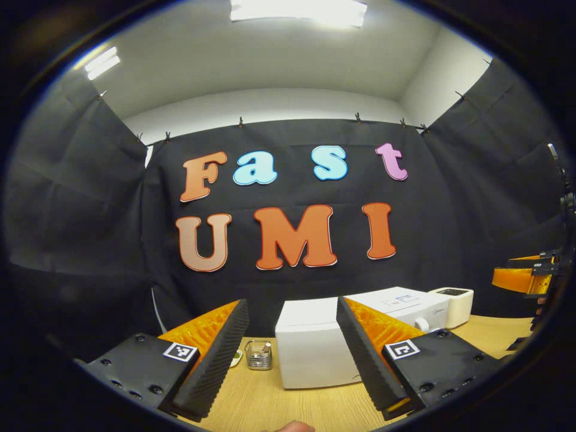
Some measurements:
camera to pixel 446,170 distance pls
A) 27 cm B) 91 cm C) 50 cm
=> B
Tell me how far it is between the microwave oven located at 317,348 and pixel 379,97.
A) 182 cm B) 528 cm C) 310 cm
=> C
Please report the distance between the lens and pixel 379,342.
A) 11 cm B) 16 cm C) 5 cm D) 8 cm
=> D
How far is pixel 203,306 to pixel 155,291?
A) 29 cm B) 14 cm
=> A
